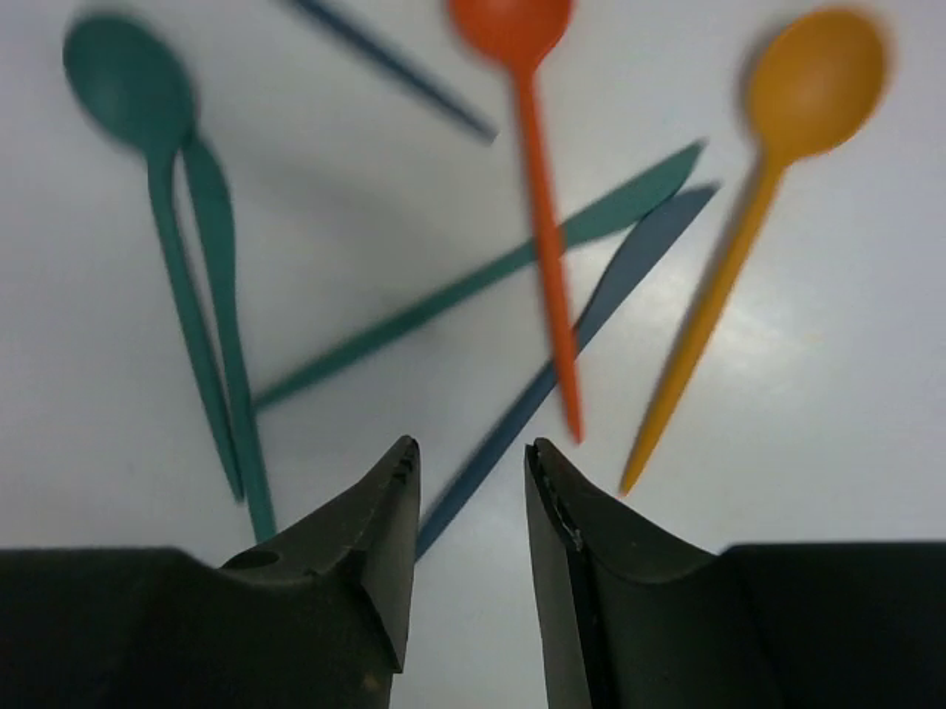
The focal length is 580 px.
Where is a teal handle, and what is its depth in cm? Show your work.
Pixel: (158, 166)
Endpoints: (157, 158), (223, 467)
Apparent size = √((223 − 157)² + (467 − 158)²) = 316 px
Actual size ≈ 11.9 cm
Depth = focal length × actual size ÷ apparent size = 580 × 11.9 ÷ 316 = 21.8 cm
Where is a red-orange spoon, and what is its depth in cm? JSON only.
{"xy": [513, 30], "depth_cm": 18.9}
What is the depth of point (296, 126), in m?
0.205
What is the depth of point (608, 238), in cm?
20.9
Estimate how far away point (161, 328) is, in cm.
22.3
